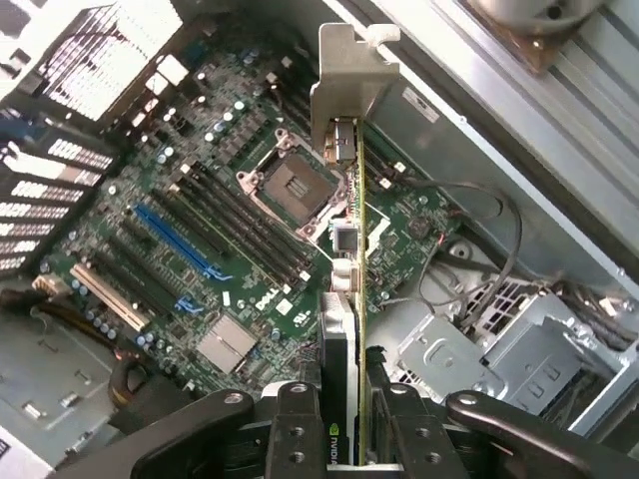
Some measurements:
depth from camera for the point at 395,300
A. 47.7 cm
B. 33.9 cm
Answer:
B. 33.9 cm
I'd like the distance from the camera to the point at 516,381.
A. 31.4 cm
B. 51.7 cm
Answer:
A. 31.4 cm
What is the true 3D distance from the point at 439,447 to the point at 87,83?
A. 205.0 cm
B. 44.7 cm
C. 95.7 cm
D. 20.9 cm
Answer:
B. 44.7 cm
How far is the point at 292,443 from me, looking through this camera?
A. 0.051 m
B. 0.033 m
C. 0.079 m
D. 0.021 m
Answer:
C. 0.079 m
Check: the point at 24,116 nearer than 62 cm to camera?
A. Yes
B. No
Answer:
A. Yes
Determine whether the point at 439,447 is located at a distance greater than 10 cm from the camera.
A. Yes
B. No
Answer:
B. No
